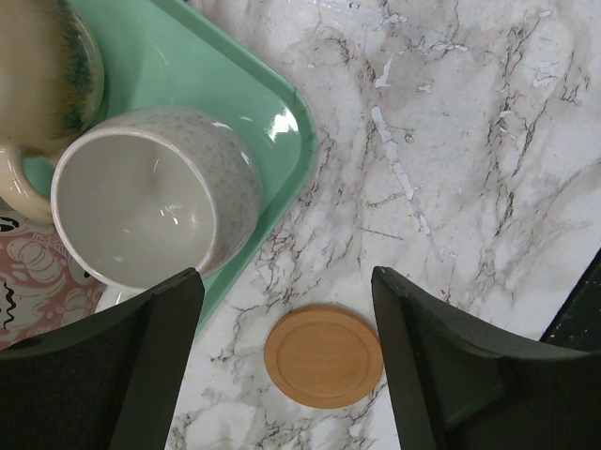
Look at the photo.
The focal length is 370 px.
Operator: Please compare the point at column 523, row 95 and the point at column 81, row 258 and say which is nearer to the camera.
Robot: The point at column 81, row 258.
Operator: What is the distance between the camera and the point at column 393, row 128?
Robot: 22.9 cm.
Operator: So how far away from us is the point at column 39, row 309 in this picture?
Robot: 17.7 cm.
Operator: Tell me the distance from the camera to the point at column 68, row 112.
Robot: 18.5 cm.
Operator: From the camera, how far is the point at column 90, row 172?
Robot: 17.4 cm.
